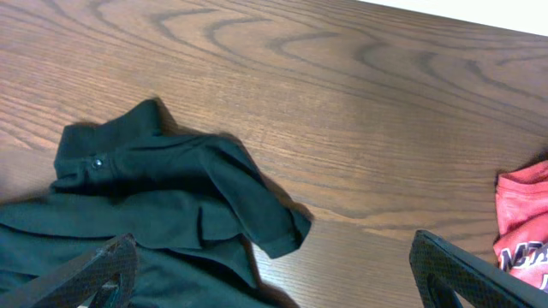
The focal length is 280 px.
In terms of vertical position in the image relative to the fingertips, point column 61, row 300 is further down.
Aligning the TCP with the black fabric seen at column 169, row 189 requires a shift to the left.
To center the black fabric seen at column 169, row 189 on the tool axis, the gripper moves 14.4 cm left and 13.8 cm down.
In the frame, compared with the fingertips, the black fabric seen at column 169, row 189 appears higher.
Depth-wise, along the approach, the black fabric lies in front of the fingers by 26.1 cm.
